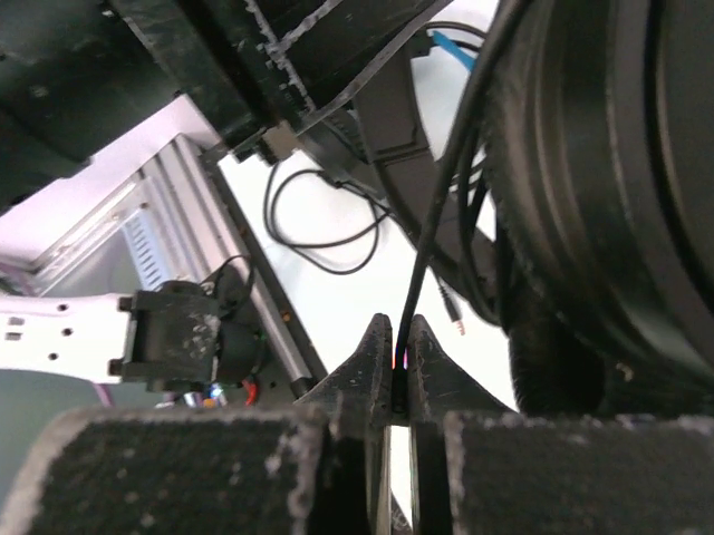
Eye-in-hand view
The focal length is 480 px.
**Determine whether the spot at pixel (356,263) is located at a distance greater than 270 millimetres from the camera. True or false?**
true

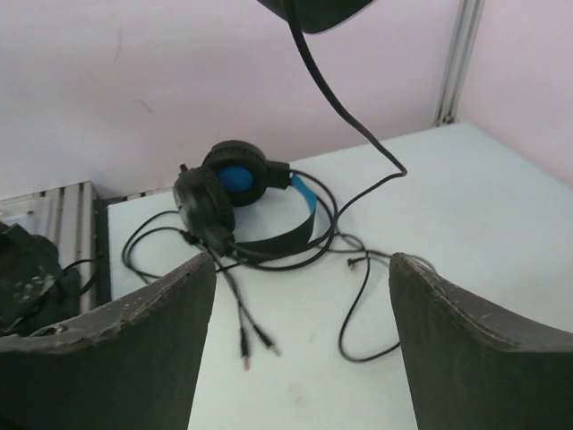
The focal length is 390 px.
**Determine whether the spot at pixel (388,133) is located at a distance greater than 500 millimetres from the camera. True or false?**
true

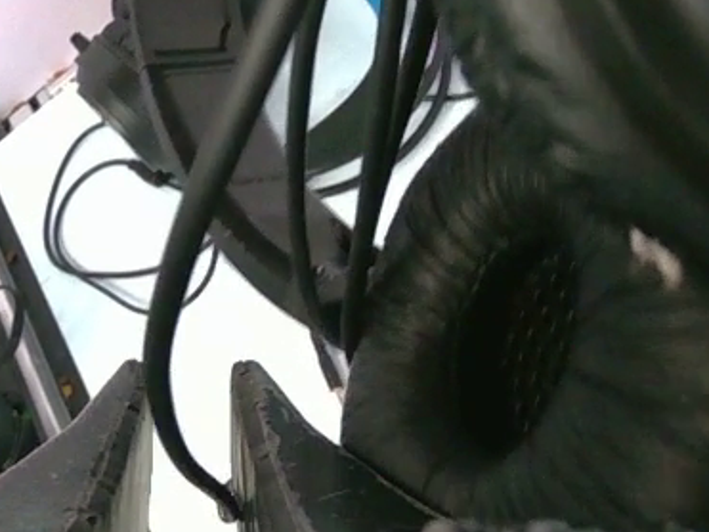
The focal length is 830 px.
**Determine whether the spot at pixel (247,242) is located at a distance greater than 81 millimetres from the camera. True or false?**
true

